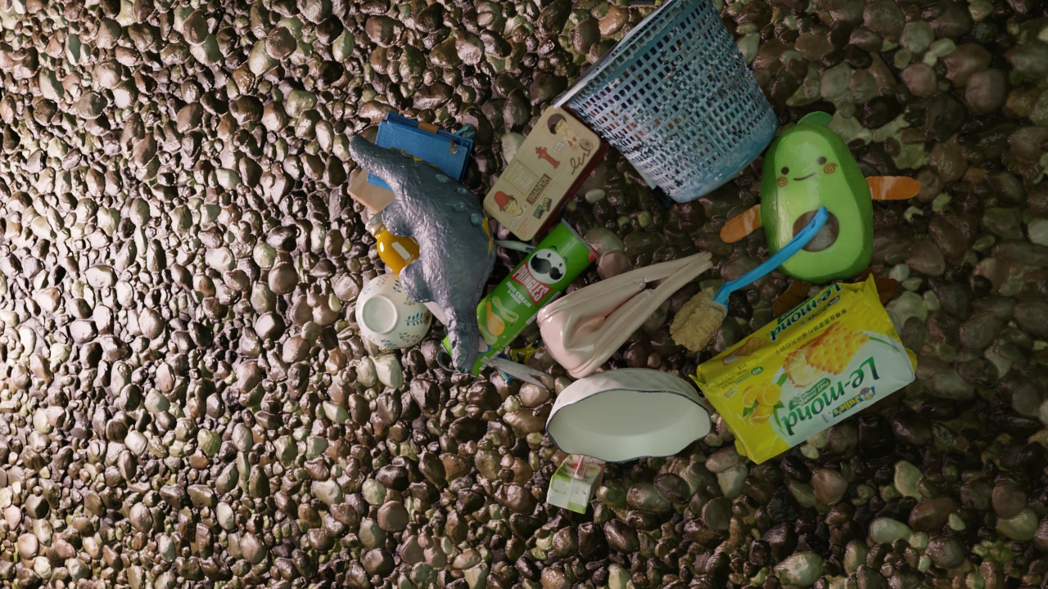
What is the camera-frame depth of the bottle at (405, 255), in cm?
104.5
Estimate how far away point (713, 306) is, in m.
0.88
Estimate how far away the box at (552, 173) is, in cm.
99.6
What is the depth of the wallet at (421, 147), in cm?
104.2
